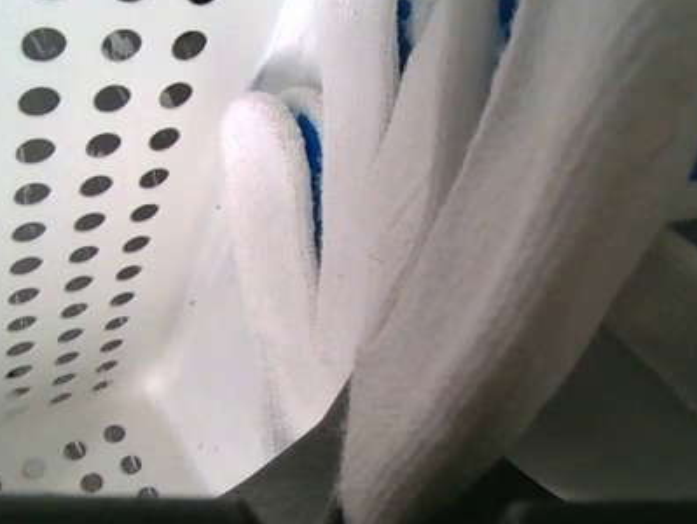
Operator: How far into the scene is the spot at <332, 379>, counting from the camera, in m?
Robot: The camera is 0.163 metres from the spot at <332, 379>.
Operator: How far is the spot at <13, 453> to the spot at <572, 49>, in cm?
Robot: About 26.4 centimetres apart.
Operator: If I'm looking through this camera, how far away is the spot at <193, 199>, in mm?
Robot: 209 millimetres from the camera.
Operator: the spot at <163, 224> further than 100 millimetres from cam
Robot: Yep.
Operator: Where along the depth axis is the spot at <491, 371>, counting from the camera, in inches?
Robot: Roughly 3.2 inches from the viewpoint.
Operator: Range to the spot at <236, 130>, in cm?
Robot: I'd say 17.3 centimetres.
